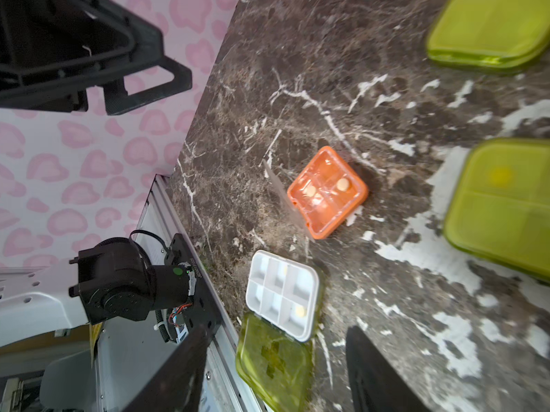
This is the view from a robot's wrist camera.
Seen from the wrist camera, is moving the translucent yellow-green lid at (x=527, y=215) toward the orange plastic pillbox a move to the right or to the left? Left.
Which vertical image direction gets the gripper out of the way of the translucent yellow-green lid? Down.
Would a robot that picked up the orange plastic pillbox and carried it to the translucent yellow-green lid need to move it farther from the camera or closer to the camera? Closer.
